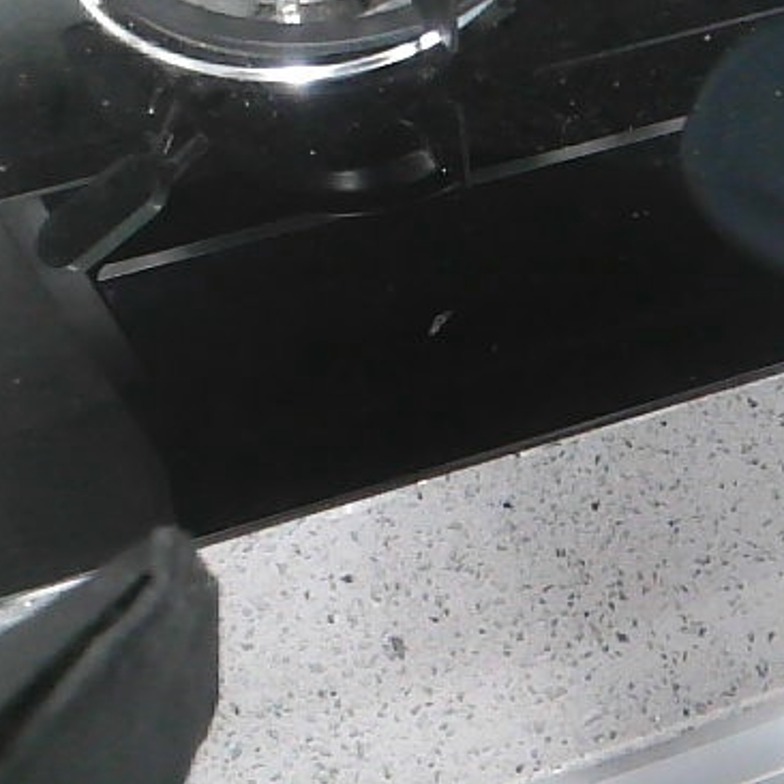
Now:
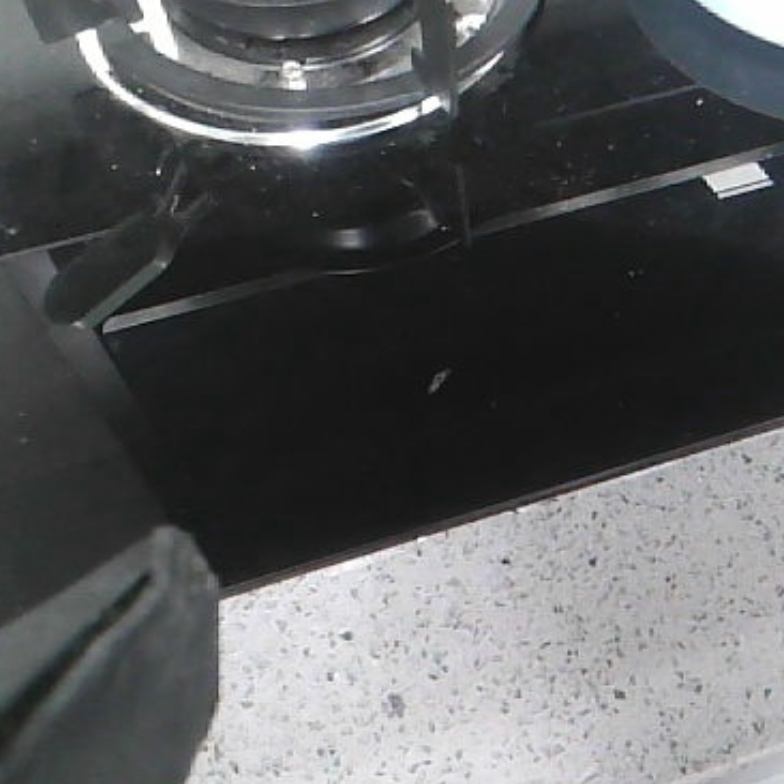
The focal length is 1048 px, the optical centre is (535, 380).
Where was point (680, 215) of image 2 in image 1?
[686, 155]
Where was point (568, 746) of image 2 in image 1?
[570, 688]
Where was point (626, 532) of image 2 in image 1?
[629, 476]
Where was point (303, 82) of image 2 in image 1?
[298, 16]
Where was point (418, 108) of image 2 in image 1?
[417, 43]
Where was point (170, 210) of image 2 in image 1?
[163, 150]
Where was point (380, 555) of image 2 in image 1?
[380, 499]
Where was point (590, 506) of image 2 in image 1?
[593, 450]
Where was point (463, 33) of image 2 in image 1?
out of view
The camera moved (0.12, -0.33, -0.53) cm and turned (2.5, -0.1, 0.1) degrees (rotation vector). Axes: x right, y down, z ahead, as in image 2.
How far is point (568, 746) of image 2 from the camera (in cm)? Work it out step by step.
In image 1: (570, 688)
Lens distortion: small
With the camera's turn undone = (570, 688) rotated by (-2.5, 0.1, -0.1) degrees = (573, 738)
Shift in y = 738 - 746 = -8 px, too small to triangulate
Depth by eye ≈ 26.9 cm
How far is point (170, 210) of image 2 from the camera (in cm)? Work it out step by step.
In image 1: (163, 150)
Lens distortion: small
With the camera's turn undone = (163, 150) rotated by (-2.5, 0.1, -0.1) degrees = (168, 198)
Shift in y = 198 - 210 = -12 px
Pixels from centre = 198 - 380 = -182 px
Depth = (focal length · move down - pixels from centre · move ahead) / shift = (1048 · (-0.33) - (-182) · (-0.53)) / (-12) = (-345.84 - 96.46) / (-12) = -442.3 / (-12) = 36.9 cm
